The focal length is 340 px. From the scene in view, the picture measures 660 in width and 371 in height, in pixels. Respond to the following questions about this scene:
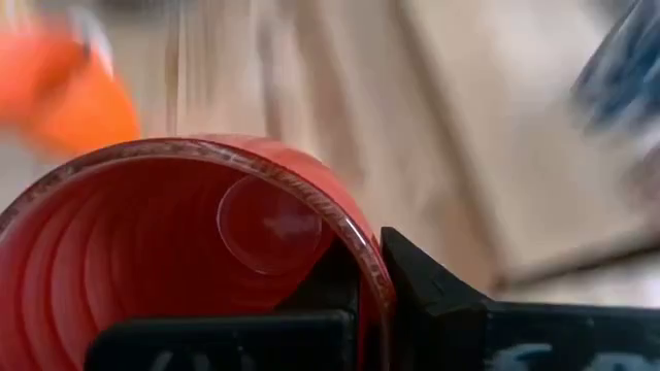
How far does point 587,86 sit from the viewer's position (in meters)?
0.305

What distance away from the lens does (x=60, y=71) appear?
0.266m

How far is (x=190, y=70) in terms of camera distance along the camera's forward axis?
1.211 ft

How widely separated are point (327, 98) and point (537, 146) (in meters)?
0.203

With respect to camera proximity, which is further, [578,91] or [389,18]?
[389,18]

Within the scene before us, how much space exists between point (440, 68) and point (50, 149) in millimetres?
333

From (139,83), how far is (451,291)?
0.400 metres

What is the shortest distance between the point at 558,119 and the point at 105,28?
0.500 meters

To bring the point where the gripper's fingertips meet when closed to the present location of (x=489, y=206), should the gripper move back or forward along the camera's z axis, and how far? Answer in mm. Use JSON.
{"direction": "forward", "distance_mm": 146}

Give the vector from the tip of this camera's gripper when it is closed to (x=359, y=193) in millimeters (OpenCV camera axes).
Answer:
(10, -13, 197)

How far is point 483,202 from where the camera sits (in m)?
0.258

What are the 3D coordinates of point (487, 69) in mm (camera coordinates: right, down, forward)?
(143, -111, 316)

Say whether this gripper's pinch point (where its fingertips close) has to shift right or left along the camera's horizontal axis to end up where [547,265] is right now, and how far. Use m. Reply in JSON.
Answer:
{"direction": "right", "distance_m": 0.138}

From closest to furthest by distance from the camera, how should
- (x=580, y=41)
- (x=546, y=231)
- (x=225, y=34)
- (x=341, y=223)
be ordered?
(x=341, y=223) < (x=546, y=231) < (x=580, y=41) < (x=225, y=34)

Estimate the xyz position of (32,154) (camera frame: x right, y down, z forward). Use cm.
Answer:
(-29.4, -3.2, 32.0)

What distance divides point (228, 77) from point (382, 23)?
0.196 metres

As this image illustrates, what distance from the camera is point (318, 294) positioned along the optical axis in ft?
0.210

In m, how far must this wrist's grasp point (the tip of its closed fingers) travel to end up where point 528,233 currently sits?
0.190

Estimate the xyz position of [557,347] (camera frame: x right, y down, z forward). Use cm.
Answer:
(2.4, 1.8, 3.6)

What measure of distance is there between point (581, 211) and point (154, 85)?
1.375 ft

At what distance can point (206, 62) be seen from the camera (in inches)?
14.75

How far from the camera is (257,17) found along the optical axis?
0.408 meters

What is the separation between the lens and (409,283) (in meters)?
0.069

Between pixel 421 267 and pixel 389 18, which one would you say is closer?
pixel 421 267

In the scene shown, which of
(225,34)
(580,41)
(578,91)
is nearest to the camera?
(578,91)

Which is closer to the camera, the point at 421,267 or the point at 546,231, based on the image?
the point at 421,267

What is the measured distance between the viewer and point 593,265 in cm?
28.0
